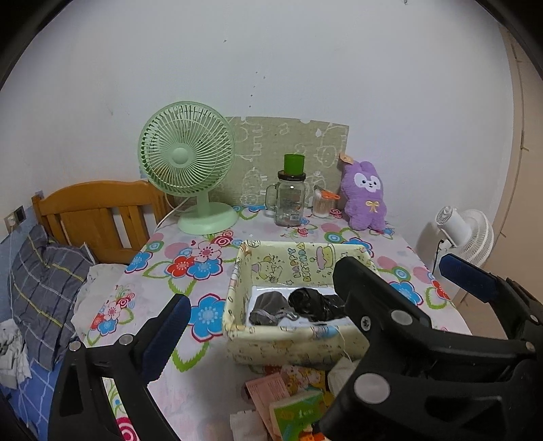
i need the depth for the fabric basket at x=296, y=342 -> 18.9 cm
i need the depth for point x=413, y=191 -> 65.3 cm
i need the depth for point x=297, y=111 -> 51.9 cm
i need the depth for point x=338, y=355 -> 21.4 cm
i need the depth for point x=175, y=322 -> 8.8 cm
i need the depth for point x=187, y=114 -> 32.6 cm
